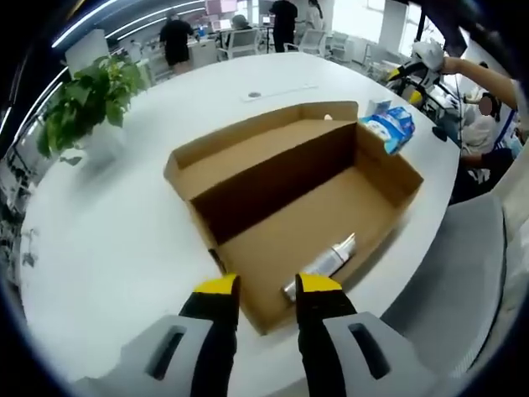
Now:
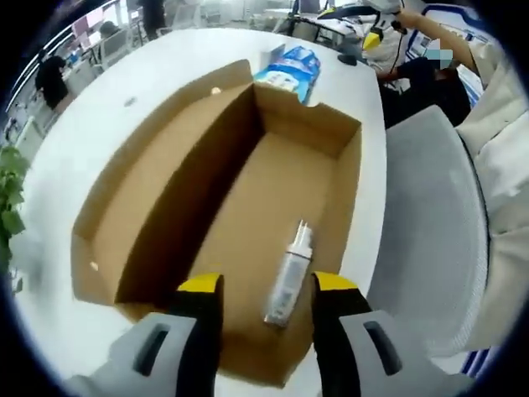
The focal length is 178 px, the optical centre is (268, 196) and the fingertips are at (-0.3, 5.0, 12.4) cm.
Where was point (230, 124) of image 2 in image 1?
[328, 145]
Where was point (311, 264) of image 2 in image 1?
[343, 267]
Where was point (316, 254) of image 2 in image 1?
[349, 262]
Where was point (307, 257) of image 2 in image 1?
[343, 259]
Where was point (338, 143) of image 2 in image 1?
[402, 194]
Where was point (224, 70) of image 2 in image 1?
[338, 104]
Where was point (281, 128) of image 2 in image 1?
[365, 167]
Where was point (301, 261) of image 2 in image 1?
[337, 260]
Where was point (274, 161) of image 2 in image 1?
[348, 188]
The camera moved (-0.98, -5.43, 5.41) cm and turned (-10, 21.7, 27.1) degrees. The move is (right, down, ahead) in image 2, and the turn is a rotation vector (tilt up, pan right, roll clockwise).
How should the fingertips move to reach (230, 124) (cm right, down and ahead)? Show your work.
Same point in image 1: (328, 145)
Lens distortion: too large to triangulate
Estimated depth ≈ 19.4 cm
Right of the camera ≈ -4.5 cm
Down from the camera ≈ -8.5 cm
Offset = (right, down, depth) - fingertips = (-4.5, -8.5, 19.4) - (-0.3, 5.0, 12.4) = (-4.2, -13.5, 7.0) cm
Is that point where the fingertips would close? no
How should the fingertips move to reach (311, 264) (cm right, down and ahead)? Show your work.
Same point in image 1: (343, 267)
Lens distortion: noticeable, but triangulation still works here
Corrected for the turn = (343, 267) rotated by (10, -21.7, -27.1) degrees = (286, 207)
Disparity in y = 207 - 264 = -57 px
Pixels from centre = 207 - 196 = 11 px
Depth = (focal length * move down - pixels from centre * move ahead) / disparity = (178 * (-5.43) - 11 * 5.41) / (-57) = (-966.54 - 59.51) / (-57) = -1026.05 / (-57) = 18.0 cm
Right of the camera ≈ 4.8 cm
Down from the camera ≈ 7.5 cm
Offset = (right, down, depth) - fingertips = (4.8, 7.5, 18.0) - (-0.3, 5.0, 12.4) = (5.1, 2.5, 5.6) cm
Is that point where the fingertips would close? no
